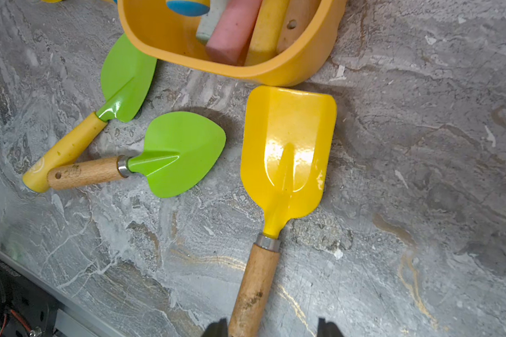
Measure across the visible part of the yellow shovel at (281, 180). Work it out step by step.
Actual size ~ 15.4 cm
Edges: (262, 315), (294, 90)
Size in pixels = sqrt((294 - 262)**2 + (315 - 90)**2) = 227 px
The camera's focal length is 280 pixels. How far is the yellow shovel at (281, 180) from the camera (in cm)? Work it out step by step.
Depth = focal length * actual size / size in pixels = 280 * 15.4 / 227 = 19.0 cm
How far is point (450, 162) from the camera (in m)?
0.181
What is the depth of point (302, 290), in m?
0.216
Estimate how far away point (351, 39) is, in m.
0.207
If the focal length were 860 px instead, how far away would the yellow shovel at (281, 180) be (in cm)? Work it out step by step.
Depth = focal length * actual size / size in pixels = 860 * 15.4 / 227 = 58.3 cm
